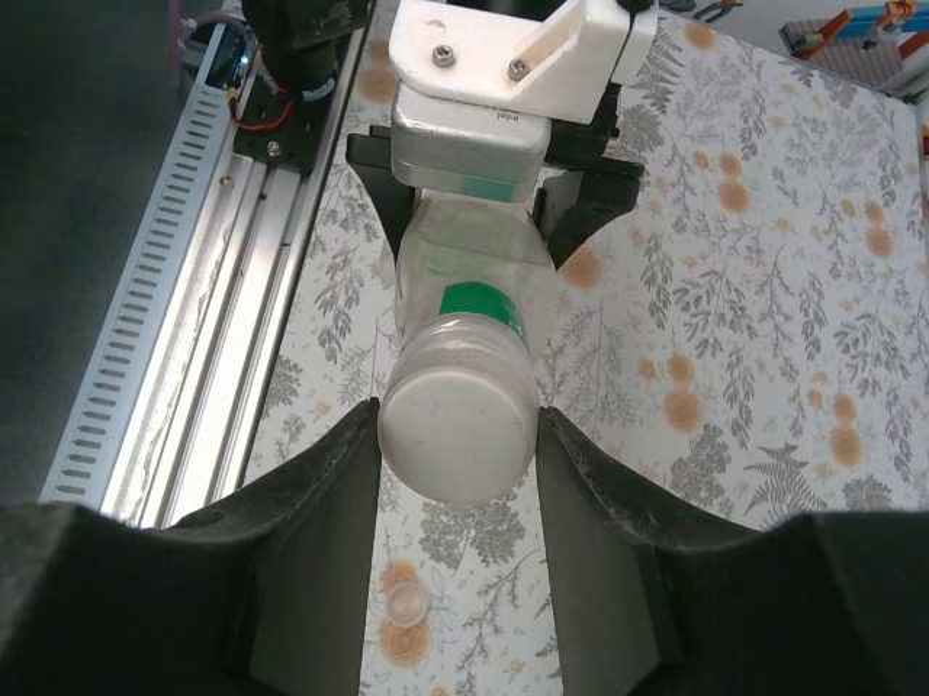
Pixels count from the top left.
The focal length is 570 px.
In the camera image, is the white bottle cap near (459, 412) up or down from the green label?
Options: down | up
down
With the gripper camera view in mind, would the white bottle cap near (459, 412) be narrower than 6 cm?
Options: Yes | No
Yes
